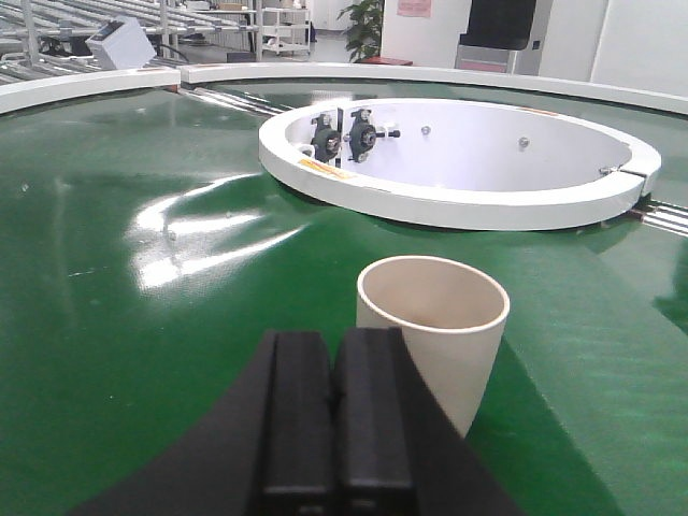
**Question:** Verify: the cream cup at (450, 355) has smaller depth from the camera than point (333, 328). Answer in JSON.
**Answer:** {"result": true}

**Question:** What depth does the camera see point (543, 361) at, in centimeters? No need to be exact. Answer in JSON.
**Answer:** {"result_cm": 38}

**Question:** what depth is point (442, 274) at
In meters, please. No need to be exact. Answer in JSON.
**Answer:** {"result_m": 0.31}

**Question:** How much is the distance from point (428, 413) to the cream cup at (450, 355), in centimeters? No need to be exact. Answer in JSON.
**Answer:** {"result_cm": 17}

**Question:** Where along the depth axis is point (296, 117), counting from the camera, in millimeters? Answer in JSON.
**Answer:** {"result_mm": 902}

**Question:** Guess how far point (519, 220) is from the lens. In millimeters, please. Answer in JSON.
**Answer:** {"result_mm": 578}

